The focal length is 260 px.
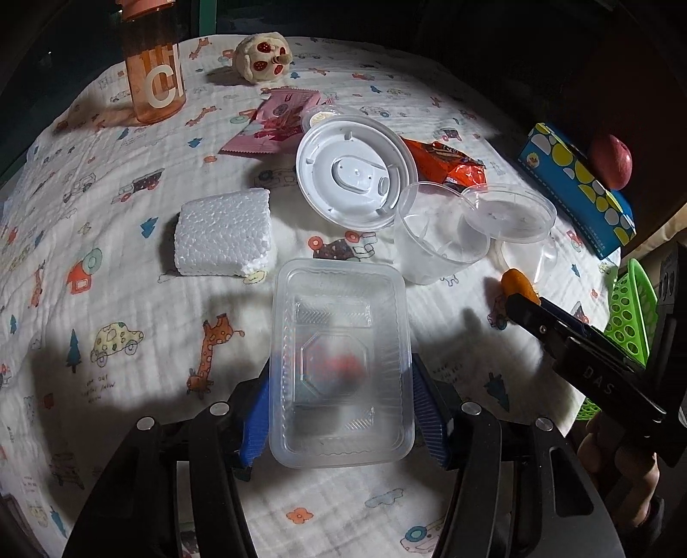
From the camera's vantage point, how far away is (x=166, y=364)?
12.6 cm

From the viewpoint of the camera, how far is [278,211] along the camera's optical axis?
0.608ft

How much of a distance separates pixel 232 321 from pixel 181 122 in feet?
0.874

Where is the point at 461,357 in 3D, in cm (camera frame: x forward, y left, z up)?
(16.2, -8.0, -4.4)

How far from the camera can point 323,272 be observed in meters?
0.124

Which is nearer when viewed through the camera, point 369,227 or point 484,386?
point 484,386

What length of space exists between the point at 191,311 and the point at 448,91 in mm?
609

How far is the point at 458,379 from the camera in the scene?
0.155 metres

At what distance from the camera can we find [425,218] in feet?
0.694

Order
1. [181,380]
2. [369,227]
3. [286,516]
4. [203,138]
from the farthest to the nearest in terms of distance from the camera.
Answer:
1. [203,138]
2. [369,227]
3. [181,380]
4. [286,516]

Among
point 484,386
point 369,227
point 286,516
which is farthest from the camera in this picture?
point 369,227

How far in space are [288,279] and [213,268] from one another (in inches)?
2.45

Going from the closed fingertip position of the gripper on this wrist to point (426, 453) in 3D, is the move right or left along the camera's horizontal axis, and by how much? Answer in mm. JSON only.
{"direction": "right", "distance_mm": 50}

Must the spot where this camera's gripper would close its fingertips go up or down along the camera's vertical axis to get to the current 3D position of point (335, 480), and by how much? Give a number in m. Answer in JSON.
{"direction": "down", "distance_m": 0.068}

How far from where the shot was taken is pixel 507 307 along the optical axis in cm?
16.6

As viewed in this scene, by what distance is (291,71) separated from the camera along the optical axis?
1.046 feet

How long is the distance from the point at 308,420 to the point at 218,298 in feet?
0.305

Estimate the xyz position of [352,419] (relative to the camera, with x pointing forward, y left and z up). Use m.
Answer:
(0.105, -0.004, -0.055)

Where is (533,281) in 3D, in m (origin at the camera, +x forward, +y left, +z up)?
(0.206, -0.184, 0.010)

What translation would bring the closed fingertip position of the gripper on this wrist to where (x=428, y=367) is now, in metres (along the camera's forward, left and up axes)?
(0.025, -0.054, -0.012)

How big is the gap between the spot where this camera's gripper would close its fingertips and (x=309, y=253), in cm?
7.8

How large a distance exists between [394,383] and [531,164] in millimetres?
407

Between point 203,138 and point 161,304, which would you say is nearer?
point 161,304

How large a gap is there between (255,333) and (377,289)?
7.4 cm

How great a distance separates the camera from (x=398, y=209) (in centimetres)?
19.1

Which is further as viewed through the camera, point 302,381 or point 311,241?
point 311,241

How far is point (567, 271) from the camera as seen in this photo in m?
0.226
